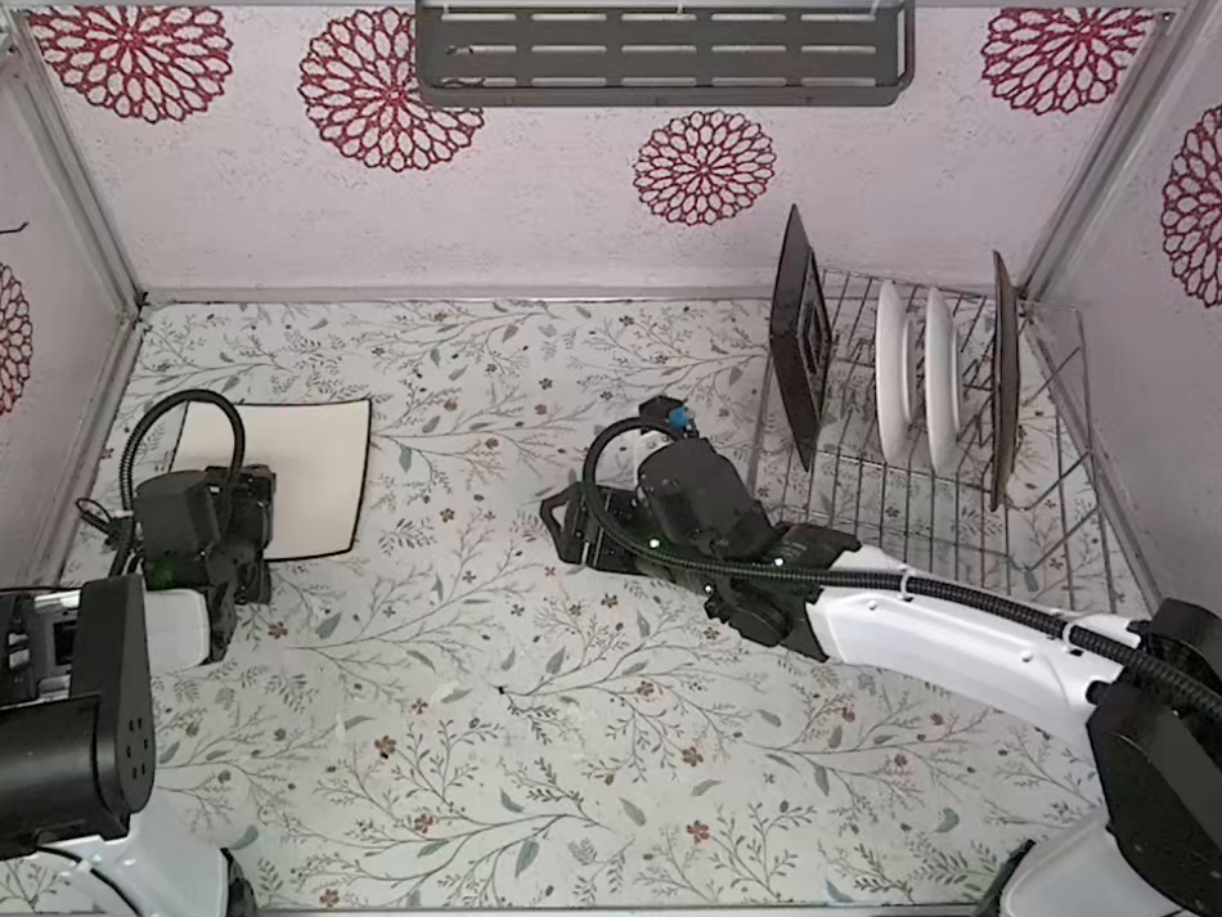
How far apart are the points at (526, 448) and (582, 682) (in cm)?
27.8
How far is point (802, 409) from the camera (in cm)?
98.5
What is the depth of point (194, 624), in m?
0.693
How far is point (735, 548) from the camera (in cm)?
66.4
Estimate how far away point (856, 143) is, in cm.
111.9
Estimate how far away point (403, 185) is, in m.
1.152
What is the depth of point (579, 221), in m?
1.210
